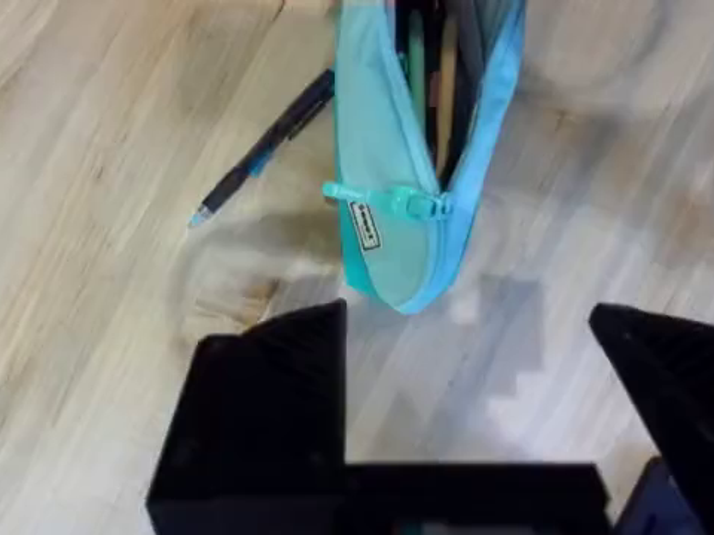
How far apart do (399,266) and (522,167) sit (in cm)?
13.1

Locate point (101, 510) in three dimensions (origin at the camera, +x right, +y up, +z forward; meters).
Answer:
(-0.177, -0.168, 0.371)

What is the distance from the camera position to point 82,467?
1.216 feet

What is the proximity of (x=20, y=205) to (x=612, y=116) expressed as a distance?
0.419 meters

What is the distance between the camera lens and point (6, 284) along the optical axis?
1.217ft

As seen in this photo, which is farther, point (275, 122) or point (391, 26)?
point (275, 122)

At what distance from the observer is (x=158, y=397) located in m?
0.373

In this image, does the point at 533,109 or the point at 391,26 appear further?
the point at 533,109

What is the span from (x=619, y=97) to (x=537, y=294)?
0.498 feet

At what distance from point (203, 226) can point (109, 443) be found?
16.4 centimetres

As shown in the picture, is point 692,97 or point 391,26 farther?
point 692,97

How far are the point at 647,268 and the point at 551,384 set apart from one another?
0.351ft

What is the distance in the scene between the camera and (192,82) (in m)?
0.378

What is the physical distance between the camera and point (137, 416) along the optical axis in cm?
37.3

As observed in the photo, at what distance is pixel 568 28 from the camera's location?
0.388 m

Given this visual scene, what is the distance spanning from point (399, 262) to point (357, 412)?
0.397 ft

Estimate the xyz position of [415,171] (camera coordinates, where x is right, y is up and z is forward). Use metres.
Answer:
(0.031, 0.051, 0.291)

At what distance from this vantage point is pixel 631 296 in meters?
0.386

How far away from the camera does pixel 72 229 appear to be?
1.224 ft

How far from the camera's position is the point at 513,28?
0.992 ft

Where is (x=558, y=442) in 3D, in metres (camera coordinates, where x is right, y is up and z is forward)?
(0.142, -0.123, 0.383)
